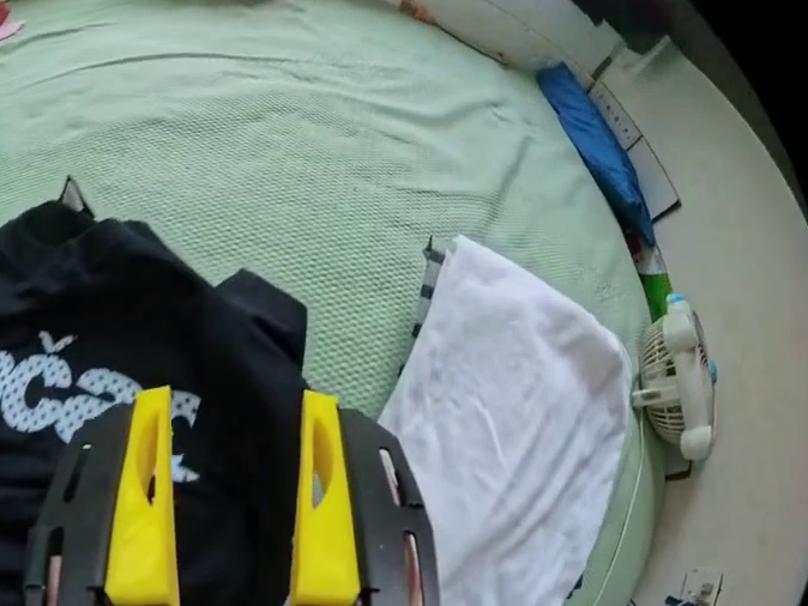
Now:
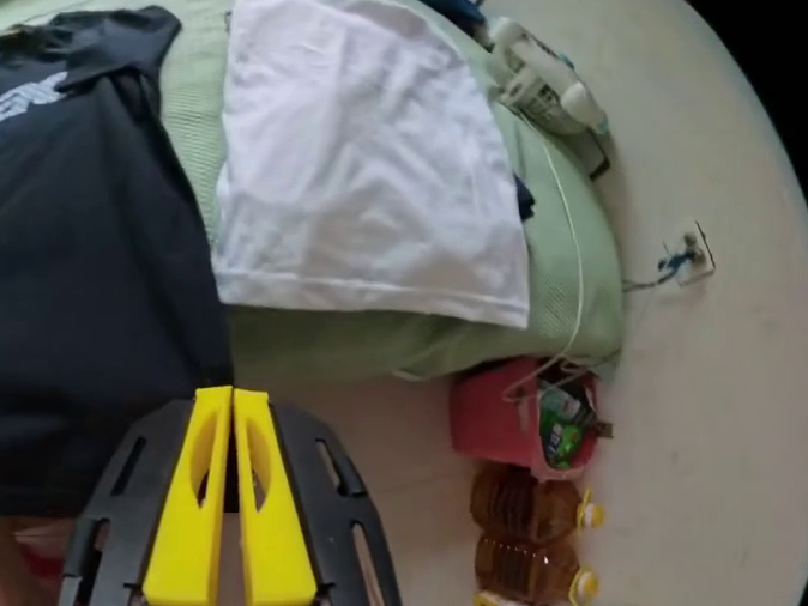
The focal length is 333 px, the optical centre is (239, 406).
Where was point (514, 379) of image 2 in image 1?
out of view
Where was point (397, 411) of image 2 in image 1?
hidden
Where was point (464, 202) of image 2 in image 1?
out of view
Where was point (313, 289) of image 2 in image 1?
out of view
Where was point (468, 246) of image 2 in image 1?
out of view
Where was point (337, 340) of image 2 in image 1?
out of view
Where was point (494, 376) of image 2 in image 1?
out of view
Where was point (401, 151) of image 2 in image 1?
[484, 590]
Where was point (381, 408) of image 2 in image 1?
hidden
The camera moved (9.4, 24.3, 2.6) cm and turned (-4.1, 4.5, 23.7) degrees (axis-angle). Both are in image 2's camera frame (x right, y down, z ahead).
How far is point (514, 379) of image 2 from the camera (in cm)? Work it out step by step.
Same point in image 1: out of view, so can't triangulate
Depth by eye ≈ 53.6 cm
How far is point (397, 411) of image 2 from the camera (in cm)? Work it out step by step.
Same point in image 1: hidden, so can't triangulate
Depth by eye ≈ 76.4 cm
